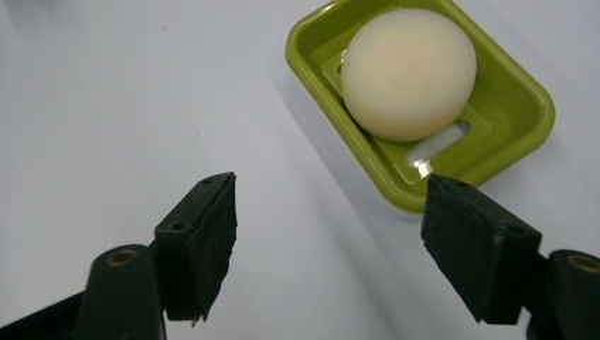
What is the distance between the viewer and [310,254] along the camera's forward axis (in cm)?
17.4

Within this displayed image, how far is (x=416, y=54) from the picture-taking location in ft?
0.493

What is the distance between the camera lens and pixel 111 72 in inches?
9.20

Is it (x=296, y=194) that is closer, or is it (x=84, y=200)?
(x=296, y=194)

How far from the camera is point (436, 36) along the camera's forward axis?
0.152 m

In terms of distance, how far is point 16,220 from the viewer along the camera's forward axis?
0.210 meters

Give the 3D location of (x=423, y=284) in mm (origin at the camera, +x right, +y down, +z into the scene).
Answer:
(65, 60, 161)

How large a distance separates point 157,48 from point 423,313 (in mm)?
250

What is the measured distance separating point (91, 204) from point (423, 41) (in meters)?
0.225

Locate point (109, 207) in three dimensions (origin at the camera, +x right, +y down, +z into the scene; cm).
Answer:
(-12.5, 2.5, 20.1)

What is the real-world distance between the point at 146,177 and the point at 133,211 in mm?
23

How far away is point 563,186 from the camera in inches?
6.47

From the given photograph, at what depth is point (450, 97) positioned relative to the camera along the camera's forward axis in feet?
0.476

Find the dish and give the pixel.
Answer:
(510, 135)

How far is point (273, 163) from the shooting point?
0.631 feet

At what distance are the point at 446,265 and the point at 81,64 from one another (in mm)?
286

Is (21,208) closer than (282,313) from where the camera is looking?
No

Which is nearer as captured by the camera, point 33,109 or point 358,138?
point 358,138
